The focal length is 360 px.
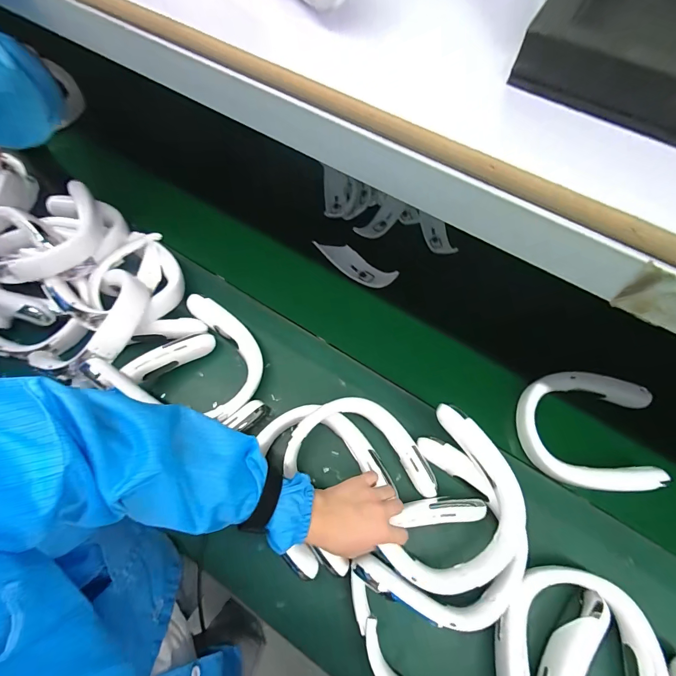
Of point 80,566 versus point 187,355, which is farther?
point 187,355

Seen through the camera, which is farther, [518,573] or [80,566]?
[518,573]

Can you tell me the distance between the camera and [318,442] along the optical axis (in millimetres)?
593

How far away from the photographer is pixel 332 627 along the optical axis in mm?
474

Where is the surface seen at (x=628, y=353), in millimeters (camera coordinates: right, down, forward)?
(621, 33, 761)

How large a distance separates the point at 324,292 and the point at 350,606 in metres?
0.550

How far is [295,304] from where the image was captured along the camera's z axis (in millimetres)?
794

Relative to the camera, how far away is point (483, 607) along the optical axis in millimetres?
455

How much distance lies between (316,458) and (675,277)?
500 millimetres

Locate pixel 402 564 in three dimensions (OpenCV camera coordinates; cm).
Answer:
(8.2, 28.7, 45.0)

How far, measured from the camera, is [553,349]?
33.04 inches

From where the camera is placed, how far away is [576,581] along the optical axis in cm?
48.0

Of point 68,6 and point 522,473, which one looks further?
point 522,473

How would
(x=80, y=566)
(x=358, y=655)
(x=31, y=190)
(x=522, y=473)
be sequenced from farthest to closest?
1. (x=31, y=190)
2. (x=522, y=473)
3. (x=358, y=655)
4. (x=80, y=566)

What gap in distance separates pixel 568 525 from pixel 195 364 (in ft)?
2.127

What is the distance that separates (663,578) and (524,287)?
0.524 m

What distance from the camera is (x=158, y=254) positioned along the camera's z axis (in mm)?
657

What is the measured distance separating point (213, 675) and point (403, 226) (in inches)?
30.08

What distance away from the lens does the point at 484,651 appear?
0.493m

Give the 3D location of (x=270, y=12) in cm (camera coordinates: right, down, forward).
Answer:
(-5.7, -27.4, 29.9)

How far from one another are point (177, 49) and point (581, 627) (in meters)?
0.763

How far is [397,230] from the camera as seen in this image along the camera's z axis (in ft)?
2.488

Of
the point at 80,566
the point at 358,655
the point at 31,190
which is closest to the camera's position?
the point at 80,566
